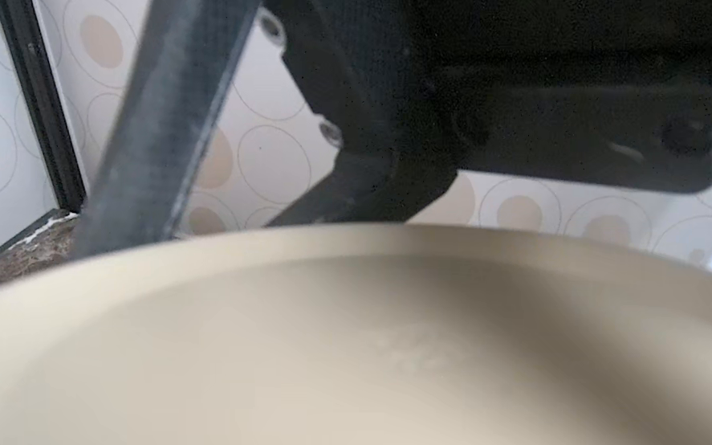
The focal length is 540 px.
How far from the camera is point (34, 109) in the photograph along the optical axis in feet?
2.62

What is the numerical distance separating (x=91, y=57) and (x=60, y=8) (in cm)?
5.7

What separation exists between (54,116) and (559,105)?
0.85 meters

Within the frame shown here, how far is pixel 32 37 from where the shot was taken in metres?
0.77

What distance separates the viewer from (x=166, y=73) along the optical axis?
0.07 m

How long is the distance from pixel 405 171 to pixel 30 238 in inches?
30.94

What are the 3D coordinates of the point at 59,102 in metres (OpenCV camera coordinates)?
(-0.400, -0.144, 0.813)

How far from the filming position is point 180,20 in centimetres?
7.4

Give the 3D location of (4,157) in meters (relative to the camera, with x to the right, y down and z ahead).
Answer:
(-0.457, -0.071, 0.775)

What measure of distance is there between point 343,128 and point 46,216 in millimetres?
838

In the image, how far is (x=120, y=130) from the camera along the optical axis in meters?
0.07

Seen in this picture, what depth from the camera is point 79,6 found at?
0.75m

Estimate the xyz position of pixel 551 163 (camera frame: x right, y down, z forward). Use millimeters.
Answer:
(38, -10, 104)

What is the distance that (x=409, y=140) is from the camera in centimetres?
10.8

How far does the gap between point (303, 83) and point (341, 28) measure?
0.048 feet

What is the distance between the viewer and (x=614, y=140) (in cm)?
9.2

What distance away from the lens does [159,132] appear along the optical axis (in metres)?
0.07
